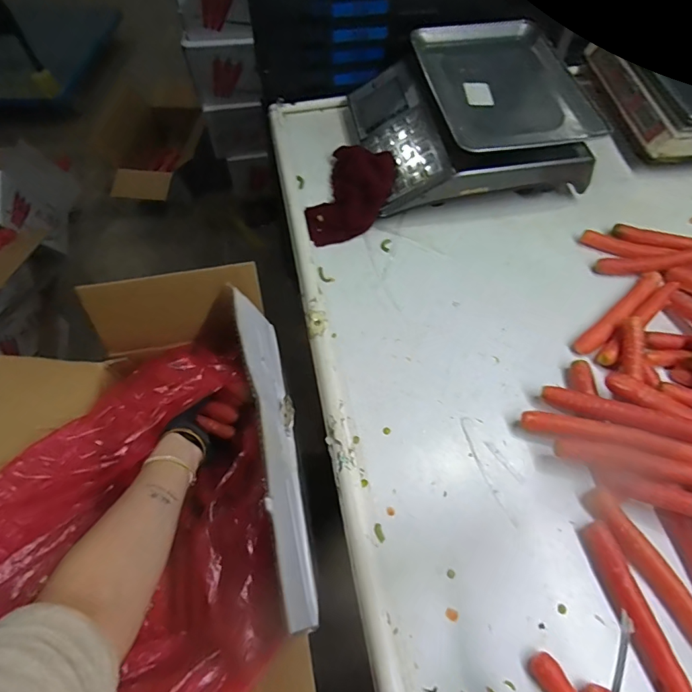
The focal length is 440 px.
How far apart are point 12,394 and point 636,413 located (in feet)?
2.458

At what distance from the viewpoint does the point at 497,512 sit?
1.667 ft

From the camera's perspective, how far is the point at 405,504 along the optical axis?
1.675 feet

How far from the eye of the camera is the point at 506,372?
597 millimetres

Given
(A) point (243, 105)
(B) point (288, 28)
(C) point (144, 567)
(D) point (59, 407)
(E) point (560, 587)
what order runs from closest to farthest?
(C) point (144, 567)
(E) point (560, 587)
(D) point (59, 407)
(B) point (288, 28)
(A) point (243, 105)

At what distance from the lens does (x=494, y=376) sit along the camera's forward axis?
594mm

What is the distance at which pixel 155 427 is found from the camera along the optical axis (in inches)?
21.75

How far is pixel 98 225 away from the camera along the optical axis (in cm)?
172.2

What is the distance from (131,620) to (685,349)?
2.283ft

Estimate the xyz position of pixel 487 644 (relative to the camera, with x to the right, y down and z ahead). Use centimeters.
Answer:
(14.3, 30.1, 44.6)

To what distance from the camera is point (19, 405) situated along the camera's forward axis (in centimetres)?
54.7

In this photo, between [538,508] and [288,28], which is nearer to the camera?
[538,508]

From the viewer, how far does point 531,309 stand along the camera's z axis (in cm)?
64.9

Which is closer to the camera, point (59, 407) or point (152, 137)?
point (59, 407)

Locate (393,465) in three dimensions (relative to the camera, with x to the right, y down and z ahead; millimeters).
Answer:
(58, 144, 534)

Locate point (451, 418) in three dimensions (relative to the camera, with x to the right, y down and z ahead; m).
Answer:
(0.134, 0.092, 0.563)

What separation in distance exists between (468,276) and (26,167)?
54.39 inches

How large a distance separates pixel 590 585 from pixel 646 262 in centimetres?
46.7

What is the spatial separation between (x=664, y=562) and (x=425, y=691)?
278 mm

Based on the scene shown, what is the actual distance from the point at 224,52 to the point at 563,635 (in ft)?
4.865

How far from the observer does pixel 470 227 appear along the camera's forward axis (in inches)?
28.44

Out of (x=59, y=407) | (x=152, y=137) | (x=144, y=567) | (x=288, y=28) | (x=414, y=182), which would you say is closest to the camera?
(x=144, y=567)

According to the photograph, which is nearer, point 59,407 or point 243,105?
point 59,407
